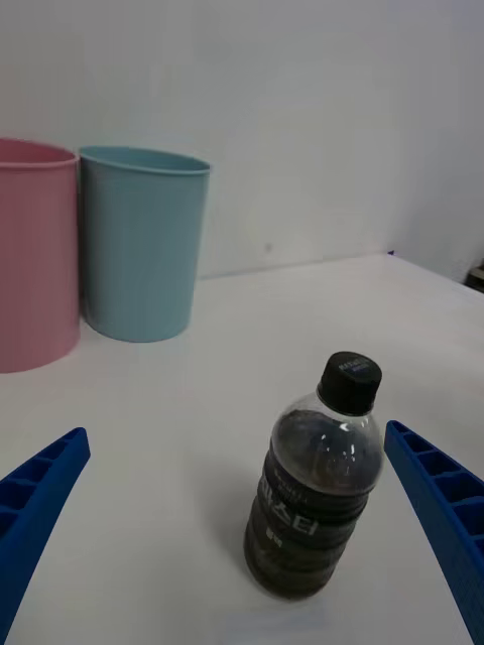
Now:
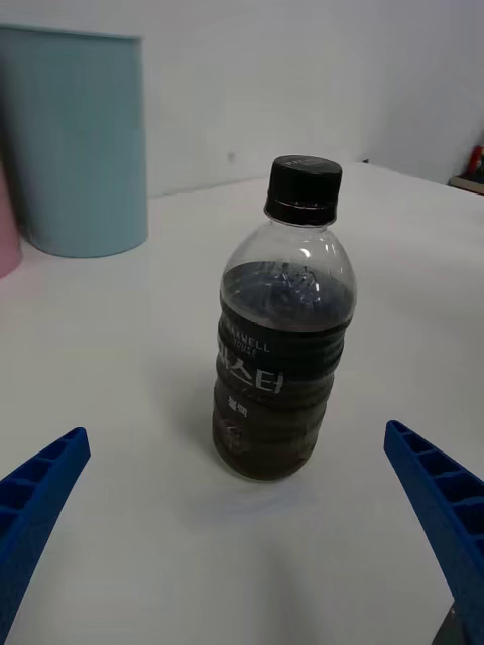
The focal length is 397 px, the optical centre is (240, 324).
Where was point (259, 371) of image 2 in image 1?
[298, 516]
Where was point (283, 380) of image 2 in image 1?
[317, 526]
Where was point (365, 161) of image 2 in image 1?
[390, 253]
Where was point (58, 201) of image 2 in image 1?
[120, 294]
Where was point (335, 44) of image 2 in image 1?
[371, 157]
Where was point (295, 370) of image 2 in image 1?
[328, 520]
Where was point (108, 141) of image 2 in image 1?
[171, 250]
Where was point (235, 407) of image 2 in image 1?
[271, 537]
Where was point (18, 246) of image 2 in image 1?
[77, 325]
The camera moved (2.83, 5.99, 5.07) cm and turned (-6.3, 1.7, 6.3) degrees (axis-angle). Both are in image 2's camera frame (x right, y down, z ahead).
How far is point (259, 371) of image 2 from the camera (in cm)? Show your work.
Same point in image 1: (298, 516)
Lens distortion: small
Corrected for the turn = (298, 516) rotated by (6.3, -1.7, -6.3) degrees = (301, 458)
Shift in y = 458 - 371 = 87 px
Pixels from centre = 458 - 324 = 134 px
Depth = (focal length * move down - pixels from centre * move ahead) / shift = (397 * 5.99 - 134 * 5.07) / 87 = (2378.03 - 679.38) / 87 = 1698.65 / 87 = 19.5 cm
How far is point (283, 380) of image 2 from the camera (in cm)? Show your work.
Same point in image 1: (317, 526)
Lens distortion: small
Corrected for the turn = (317, 526) rotated by (6.3, -1.7, -6.3) degrees = (320, 465)
Shift in y = 465 - 380 = 85 px
Pixels from centre = 465 - 324 = 141 px
Depth = (focal length * move down - pixels from centre * move ahead) / shift = (397 * 5.99 - 141 * 5.07) / 85 = (2378.03 - 714.87) / 85 = 1663.16 / 85 = 19.6 cm
